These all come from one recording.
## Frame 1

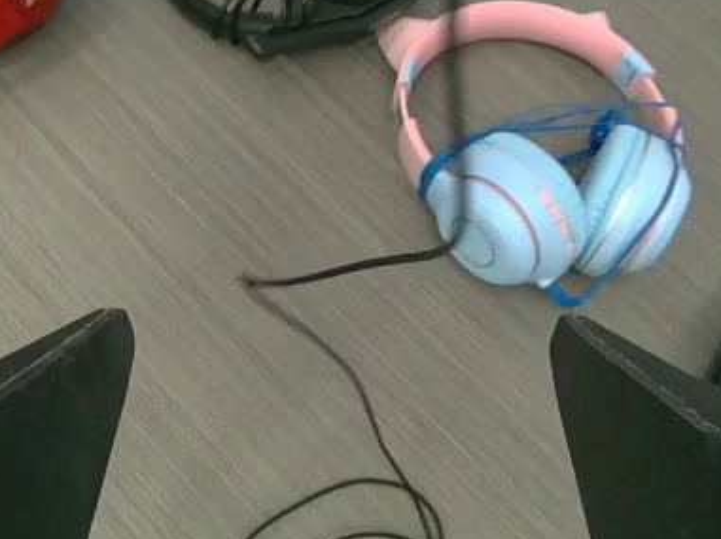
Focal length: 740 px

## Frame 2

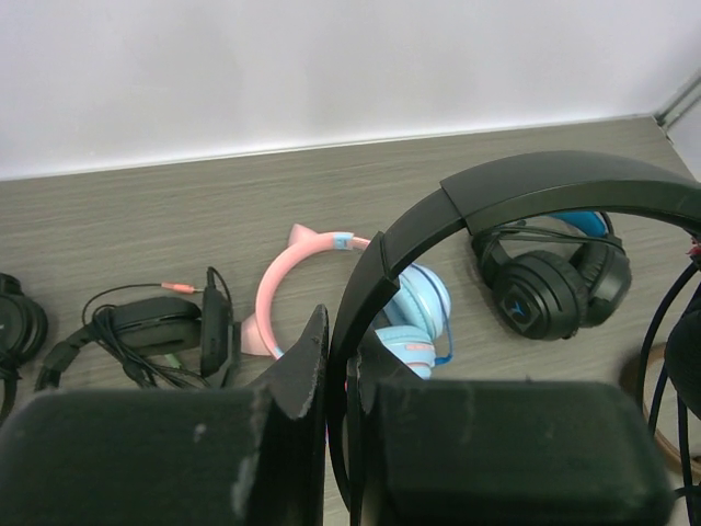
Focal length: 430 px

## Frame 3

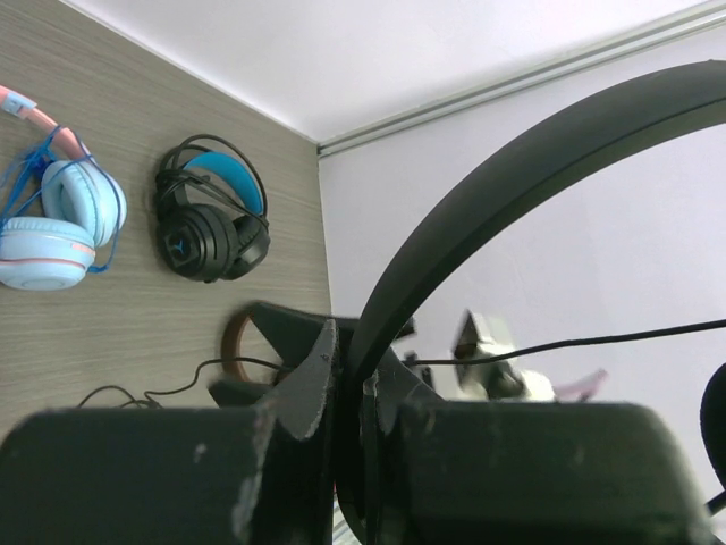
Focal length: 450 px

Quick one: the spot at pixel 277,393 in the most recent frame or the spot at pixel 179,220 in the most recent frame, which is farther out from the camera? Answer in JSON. {"estimate": "spot at pixel 179,220 in the most recent frame"}
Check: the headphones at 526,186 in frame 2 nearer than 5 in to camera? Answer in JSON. {"estimate": true}
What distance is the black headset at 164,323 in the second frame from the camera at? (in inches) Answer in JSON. {"estimate_in": 15.6}
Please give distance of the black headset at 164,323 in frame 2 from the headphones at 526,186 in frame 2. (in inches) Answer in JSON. {"estimate_in": 14.8}
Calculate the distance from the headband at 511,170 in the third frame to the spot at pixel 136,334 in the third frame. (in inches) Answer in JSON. {"estimate_in": 21.7}
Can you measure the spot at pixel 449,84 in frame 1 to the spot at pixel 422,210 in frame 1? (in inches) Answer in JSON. {"estimate_in": 3.9}
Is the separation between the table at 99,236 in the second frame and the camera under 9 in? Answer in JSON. {"estimate": false}
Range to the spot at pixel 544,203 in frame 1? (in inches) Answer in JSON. {"estimate_in": 15.3}
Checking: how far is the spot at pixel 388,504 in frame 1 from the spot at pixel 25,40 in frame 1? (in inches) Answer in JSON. {"estimate_in": 14.4}
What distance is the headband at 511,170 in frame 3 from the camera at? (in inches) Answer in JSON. {"estimate_in": 3.3}
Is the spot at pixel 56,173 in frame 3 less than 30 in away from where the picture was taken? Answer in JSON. {"estimate": true}
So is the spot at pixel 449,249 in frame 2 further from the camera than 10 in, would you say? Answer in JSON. {"estimate": true}
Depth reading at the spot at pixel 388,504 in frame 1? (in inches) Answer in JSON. {"estimate_in": 15.7}
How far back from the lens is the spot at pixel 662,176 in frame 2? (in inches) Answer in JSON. {"estimate_in": 3.5}
